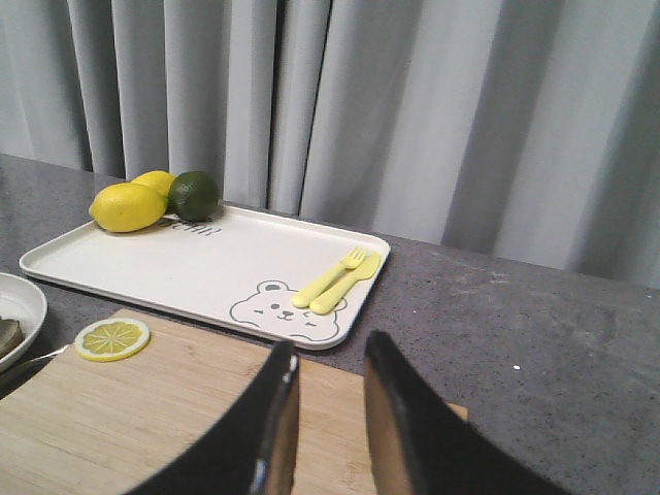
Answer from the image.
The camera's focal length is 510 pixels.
<question>Tell me the distance from the viewpoint to the spot at pixel column 102, row 73.
a. 154.6 cm b. 81.5 cm</question>
<answer>b. 81.5 cm</answer>
<question>Tell me the distance from the viewpoint to the spot at pixel column 198, row 234.
a. 17.0 cm b. 67.1 cm c. 8.6 cm d. 33.8 cm</question>
<answer>b. 67.1 cm</answer>
<question>Tell me the distance from the viewpoint to the spot at pixel column 455, row 138.
a. 32.1 cm b. 7.2 cm c. 15.2 cm d. 67.7 cm</question>
<answer>d. 67.7 cm</answer>
<question>Tell me the distance from the viewpoint to the spot at pixel column 246, row 243.
a. 66.2 cm b. 315.7 cm c. 689.5 cm d. 144.5 cm</question>
<answer>a. 66.2 cm</answer>
<question>Tell me the distance from the viewpoint to the spot at pixel column 260, row 22.
a. 22.1 cm b. 67.6 cm c. 38.7 cm</question>
<answer>b. 67.6 cm</answer>
<question>Tell me the distance from the viewpoint to the spot at pixel column 384, row 242.
a. 67.1 cm b. 21.5 cm c. 38.0 cm d. 118.3 cm</question>
<answer>a. 67.1 cm</answer>
